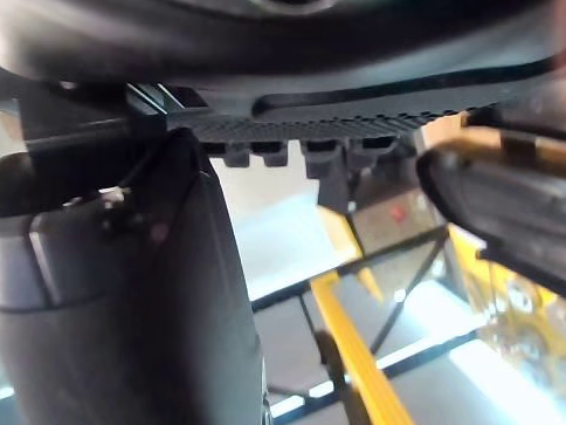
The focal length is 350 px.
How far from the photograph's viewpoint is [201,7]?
0.05 metres

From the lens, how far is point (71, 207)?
45 millimetres

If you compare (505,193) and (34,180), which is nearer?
(34,180)

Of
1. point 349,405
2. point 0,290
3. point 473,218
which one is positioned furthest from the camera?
point 349,405

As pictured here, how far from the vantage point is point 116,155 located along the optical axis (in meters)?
0.06

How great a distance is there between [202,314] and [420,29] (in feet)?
0.19

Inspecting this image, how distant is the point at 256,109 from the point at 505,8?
45 millimetres

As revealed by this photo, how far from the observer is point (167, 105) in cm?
6.8

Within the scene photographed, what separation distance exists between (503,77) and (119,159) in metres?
0.07

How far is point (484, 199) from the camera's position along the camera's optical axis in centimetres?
47.3

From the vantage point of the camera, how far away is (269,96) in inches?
2.82

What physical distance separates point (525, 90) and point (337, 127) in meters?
0.04

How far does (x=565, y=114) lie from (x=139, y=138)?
392 millimetres

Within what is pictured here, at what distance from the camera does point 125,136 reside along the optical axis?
60 millimetres

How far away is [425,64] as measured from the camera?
5.8 centimetres

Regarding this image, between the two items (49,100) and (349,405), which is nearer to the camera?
(49,100)

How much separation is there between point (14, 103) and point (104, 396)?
54 mm

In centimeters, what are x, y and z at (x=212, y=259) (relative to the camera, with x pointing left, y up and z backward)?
(1.4, -0.9, -6.8)

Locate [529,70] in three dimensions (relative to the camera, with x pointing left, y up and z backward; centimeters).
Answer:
(-4.4, 2.6, -6.5)

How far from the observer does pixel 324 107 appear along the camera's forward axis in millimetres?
76

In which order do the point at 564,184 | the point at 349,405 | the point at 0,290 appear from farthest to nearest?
the point at 349,405 > the point at 564,184 > the point at 0,290

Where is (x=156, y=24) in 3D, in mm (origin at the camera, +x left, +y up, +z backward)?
(18, 27, -49)

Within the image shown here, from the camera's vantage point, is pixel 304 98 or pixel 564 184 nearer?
pixel 304 98
